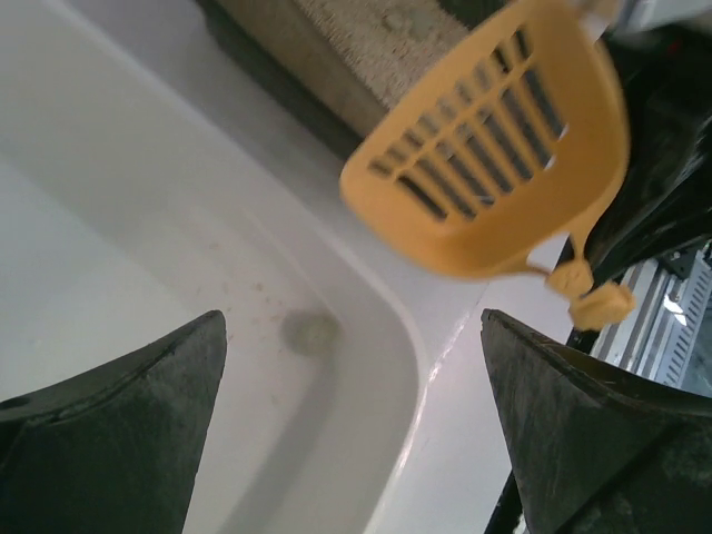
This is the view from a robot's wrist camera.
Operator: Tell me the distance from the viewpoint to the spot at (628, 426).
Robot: 0.069m
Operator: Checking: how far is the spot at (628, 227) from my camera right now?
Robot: 0.201m
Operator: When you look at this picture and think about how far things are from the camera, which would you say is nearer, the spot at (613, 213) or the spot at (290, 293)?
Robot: the spot at (613, 213)
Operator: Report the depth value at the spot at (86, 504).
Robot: 0.074m
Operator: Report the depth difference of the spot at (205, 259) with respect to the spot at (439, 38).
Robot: -0.131m
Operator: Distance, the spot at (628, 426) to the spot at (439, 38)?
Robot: 0.492m
